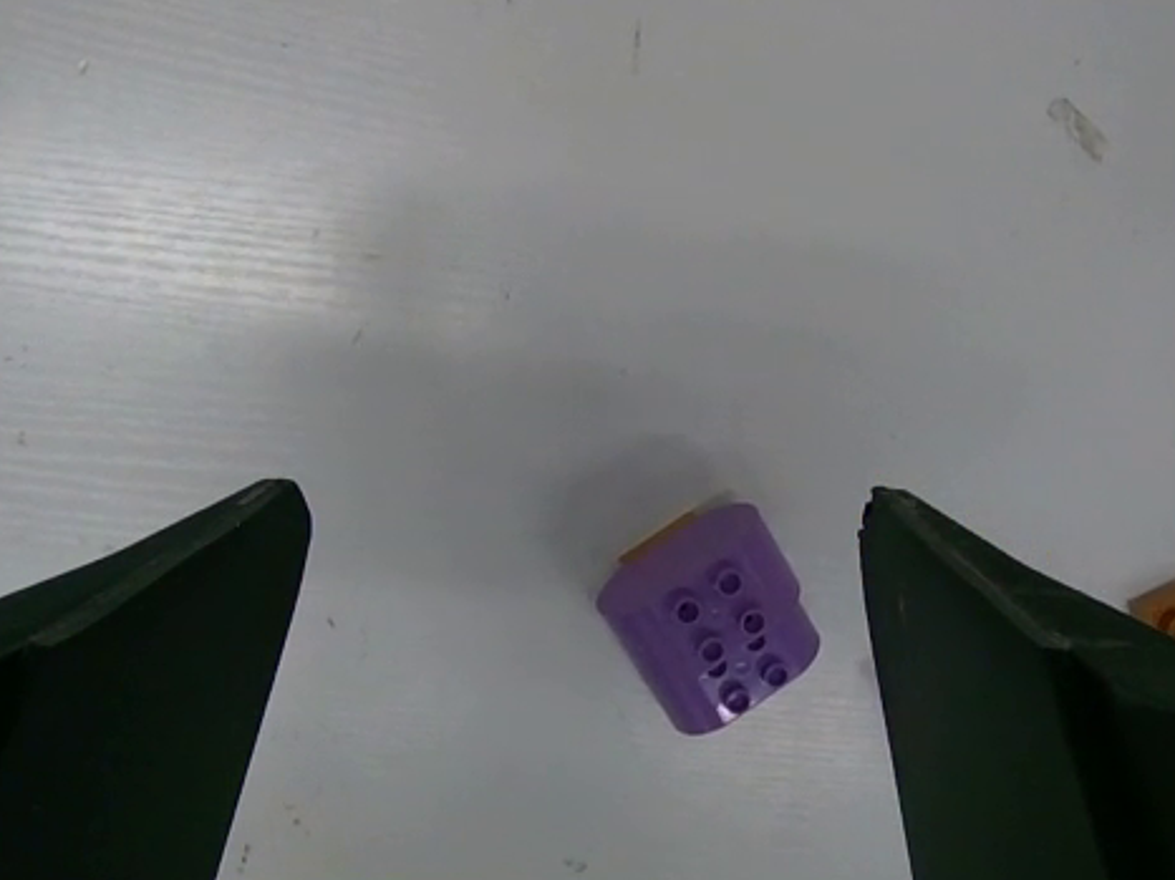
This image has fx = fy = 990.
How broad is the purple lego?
~5.9 cm
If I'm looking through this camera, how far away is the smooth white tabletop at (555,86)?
~32.8 cm
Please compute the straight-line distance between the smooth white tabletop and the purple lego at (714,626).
~18.3 cm
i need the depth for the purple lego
~31.5 cm
